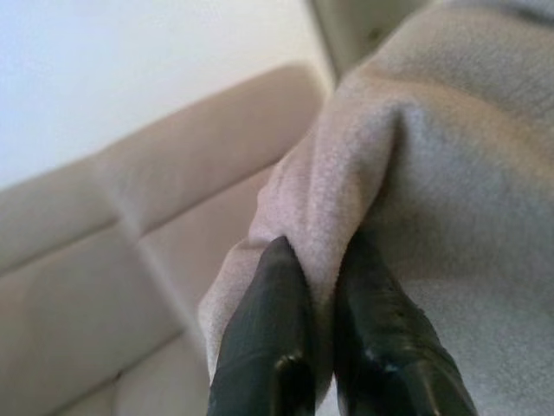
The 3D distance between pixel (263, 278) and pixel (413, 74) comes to 6.0 cm.
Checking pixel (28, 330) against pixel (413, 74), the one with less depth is pixel (413, 74).
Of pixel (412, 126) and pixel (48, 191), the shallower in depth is pixel (412, 126).
